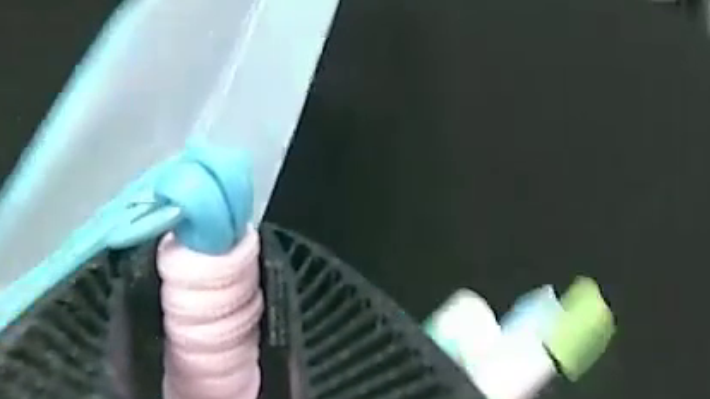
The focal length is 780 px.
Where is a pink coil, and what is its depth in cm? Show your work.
Pixel: (211, 298)
Opposite edges: (166, 332), (258, 328)
Size in the image = √((258 - 166)² + (332 - 328)²) = 92 px
Real size ≈ 1.5 cm
Depth = focal length · real size / size in the image = 780 · 1.5 / 92 = 12.7 cm
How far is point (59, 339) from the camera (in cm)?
9.7
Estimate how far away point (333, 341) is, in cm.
9.6
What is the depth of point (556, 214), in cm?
35.4
